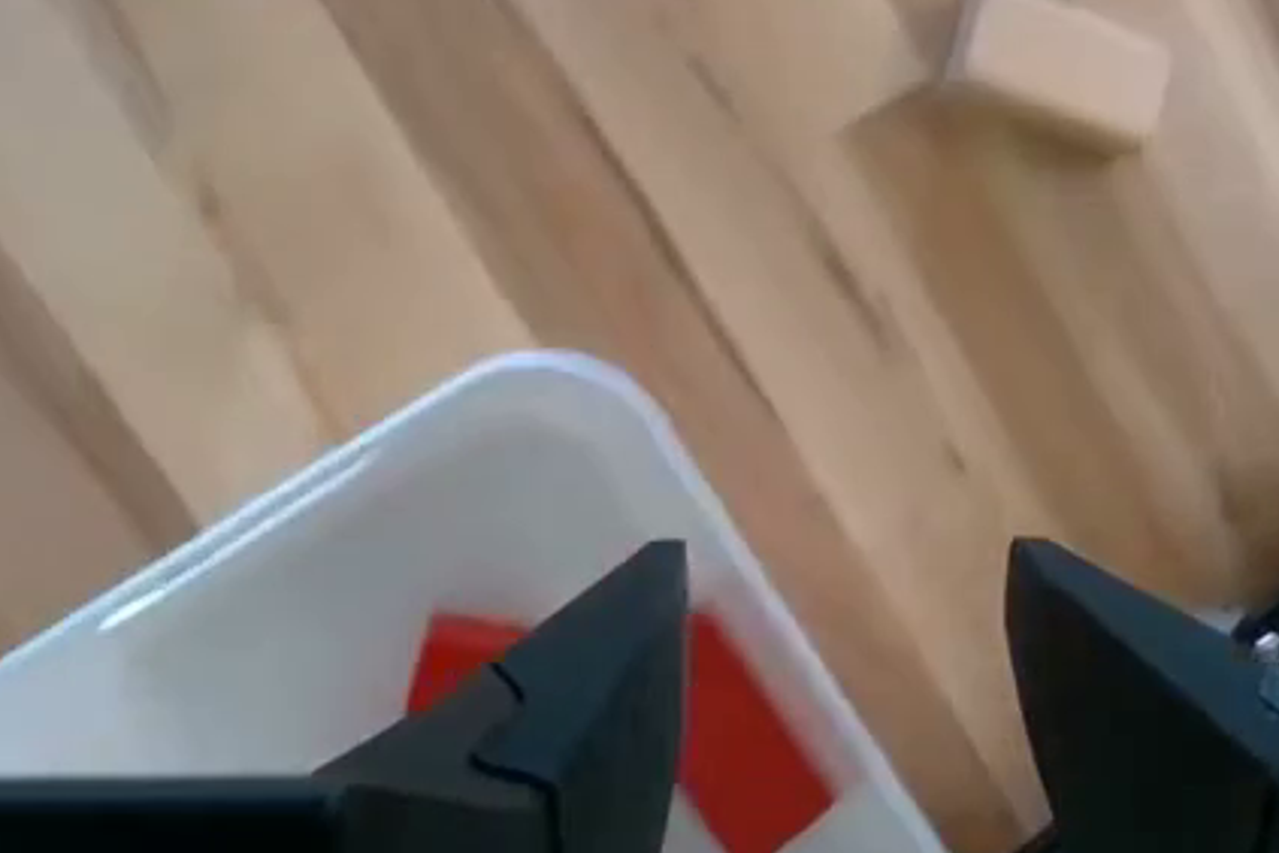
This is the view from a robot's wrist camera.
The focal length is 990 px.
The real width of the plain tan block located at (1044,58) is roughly 1.3 inches.
